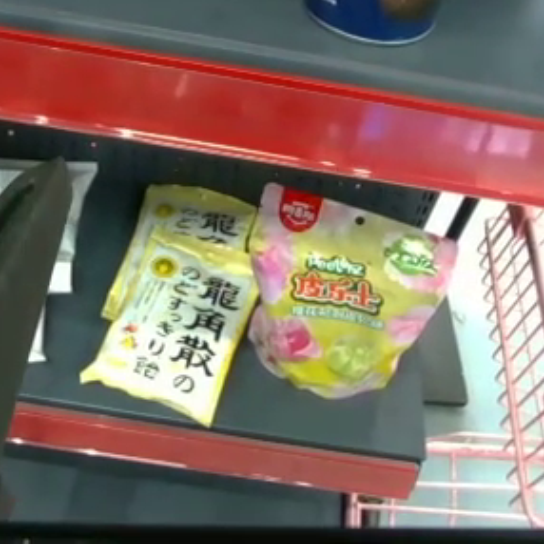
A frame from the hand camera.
Does moving the yellow snack bag at (175, 333) to the image centre require increasing its x-coordinate? Yes
Which image half, right or left, should the arm drop a lid in so it shares a side with the yellow snack bag at (175, 333)? Left
